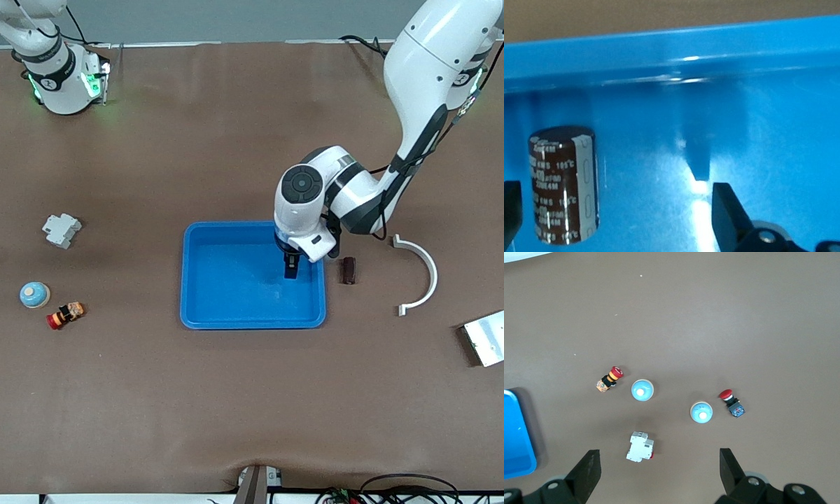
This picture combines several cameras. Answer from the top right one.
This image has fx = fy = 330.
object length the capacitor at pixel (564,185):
5.1 centimetres
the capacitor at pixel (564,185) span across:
2.7 centimetres
